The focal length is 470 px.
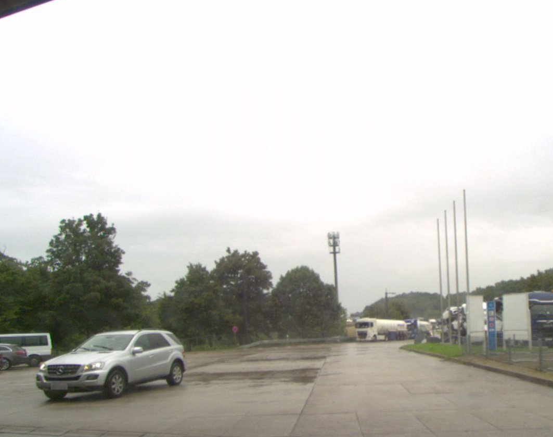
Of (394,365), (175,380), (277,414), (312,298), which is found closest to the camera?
(277,414)

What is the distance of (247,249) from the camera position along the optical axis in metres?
63.8

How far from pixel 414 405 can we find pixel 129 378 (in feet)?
24.4

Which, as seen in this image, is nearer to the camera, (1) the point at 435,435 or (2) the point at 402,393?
(1) the point at 435,435

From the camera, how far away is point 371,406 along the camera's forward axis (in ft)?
30.7

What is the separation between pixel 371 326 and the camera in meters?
65.6

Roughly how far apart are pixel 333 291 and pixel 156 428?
58811mm

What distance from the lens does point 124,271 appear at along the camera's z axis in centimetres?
5368

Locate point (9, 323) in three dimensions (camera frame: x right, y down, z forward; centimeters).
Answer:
(-2103, 864, 4076)

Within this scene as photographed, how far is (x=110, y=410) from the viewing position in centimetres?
1063

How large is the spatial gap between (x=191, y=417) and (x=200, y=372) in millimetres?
11643

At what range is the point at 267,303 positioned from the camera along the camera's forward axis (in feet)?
196

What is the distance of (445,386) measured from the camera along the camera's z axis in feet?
39.8

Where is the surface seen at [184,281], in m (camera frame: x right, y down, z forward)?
(-10.34, 7.29, 56.69)

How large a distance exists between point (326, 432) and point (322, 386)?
654cm

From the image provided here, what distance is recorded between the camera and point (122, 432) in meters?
8.09

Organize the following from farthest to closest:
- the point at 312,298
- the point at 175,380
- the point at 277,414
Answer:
the point at 312,298 > the point at 175,380 > the point at 277,414

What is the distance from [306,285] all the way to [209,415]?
185 ft

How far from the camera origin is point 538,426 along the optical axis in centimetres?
666

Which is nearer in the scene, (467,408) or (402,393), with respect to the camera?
(467,408)

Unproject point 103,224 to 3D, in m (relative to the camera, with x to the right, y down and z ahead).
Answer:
(-15.75, 0.96, 48.45)

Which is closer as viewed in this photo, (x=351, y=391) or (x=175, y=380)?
(x=351, y=391)

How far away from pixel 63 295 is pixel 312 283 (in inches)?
1219
